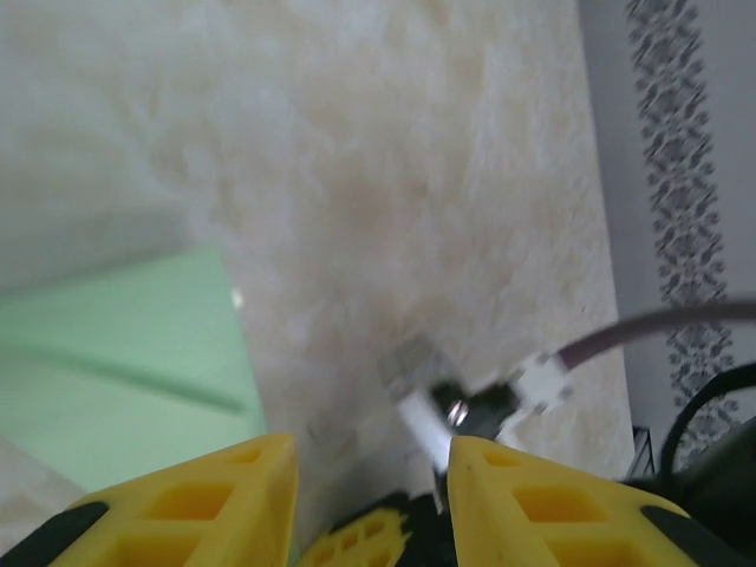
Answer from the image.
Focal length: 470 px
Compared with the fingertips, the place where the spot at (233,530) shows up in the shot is lower.
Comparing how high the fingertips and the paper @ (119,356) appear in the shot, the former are lower.
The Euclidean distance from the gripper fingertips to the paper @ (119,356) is 0.10 metres.
